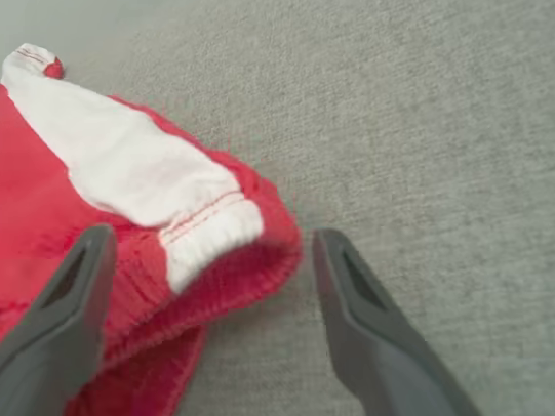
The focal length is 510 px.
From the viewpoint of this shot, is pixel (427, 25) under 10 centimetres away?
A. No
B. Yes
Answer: A
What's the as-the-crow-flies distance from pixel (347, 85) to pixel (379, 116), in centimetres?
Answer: 2.0 centimetres
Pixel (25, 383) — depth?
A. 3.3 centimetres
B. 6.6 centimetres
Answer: B
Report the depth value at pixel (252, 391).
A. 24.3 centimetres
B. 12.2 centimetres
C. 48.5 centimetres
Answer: B
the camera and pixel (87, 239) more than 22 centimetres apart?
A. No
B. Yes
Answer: A
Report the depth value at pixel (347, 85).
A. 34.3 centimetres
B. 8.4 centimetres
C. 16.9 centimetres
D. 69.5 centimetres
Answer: C
